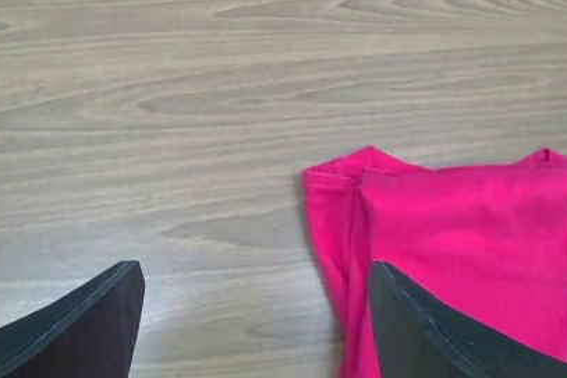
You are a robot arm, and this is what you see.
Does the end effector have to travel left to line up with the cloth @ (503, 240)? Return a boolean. False
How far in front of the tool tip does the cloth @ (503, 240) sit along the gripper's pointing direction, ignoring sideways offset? 0.143 metres ahead.
